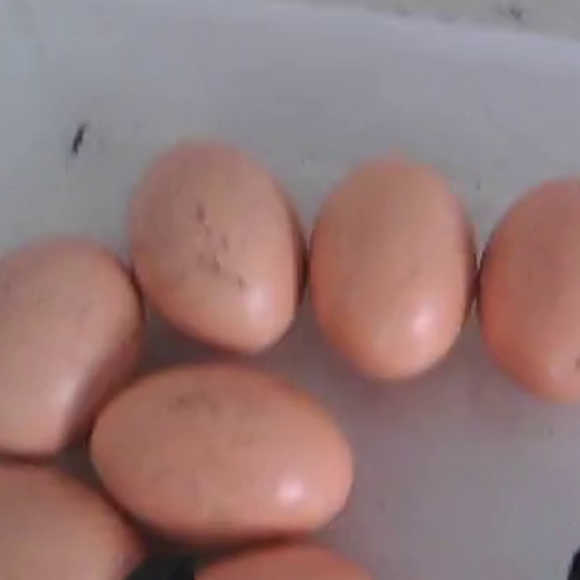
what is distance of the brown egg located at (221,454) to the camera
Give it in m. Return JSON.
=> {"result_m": 0.196}
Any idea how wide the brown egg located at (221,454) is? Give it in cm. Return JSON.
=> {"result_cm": 4.0}
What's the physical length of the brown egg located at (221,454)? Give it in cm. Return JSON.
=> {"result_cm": 5.6}
